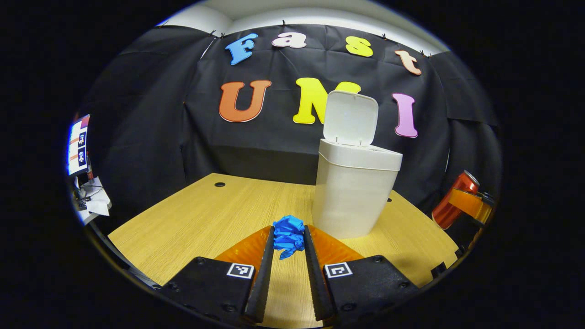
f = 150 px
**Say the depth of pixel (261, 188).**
Roughly 0.675 meters.

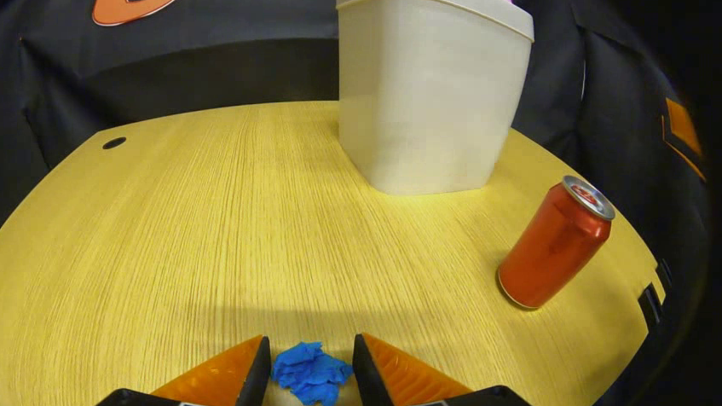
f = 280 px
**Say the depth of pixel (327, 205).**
Roughly 0.263 meters.

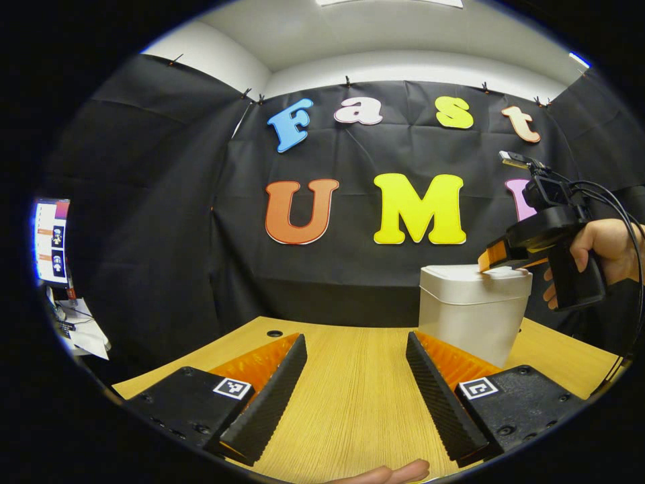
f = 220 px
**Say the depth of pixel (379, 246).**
Roughly 0.785 meters.

